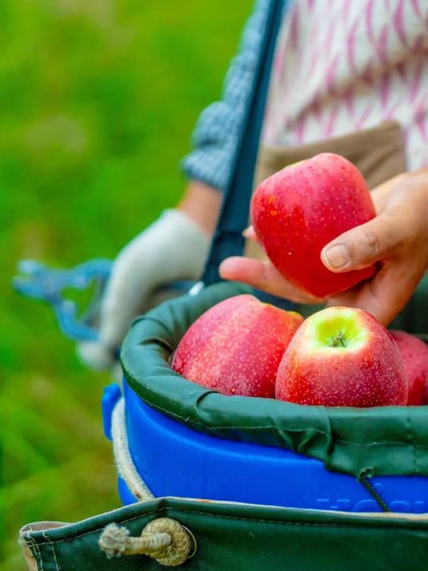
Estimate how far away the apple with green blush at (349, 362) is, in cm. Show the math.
Edges: (275, 382), (407, 382)
Actual span ≈ 8.0 cm
Span in pixels = 407 - 275 = 132 px
Focal length ≈ 1920 px
Depth = focal length × actual span / span in pixels = 1920 × 8.0 / 132 = 116.4 cm
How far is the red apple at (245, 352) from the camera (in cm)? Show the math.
Edges: (172, 356), (275, 395)
Actual span ≈ 7.0 cm
Span in pixels = √((275 - 172)² + (395 - 356)²) = 110 px
Depth = focal length × actual span / span in pixels = 1920 × 7.0 / 110 = 122.2 cm
